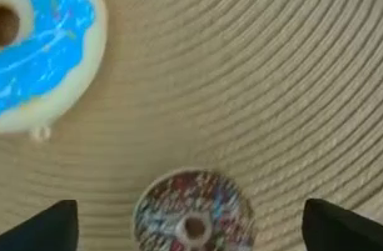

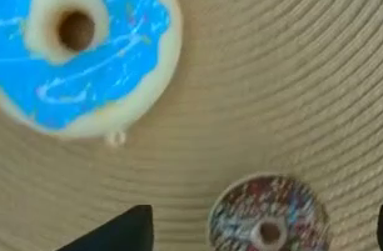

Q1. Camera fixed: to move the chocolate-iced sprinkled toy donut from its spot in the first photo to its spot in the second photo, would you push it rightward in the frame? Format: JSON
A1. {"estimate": "yes"}

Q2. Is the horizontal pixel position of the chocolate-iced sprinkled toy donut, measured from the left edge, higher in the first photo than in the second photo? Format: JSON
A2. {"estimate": "no"}

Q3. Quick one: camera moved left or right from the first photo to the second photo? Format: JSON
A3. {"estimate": "left"}

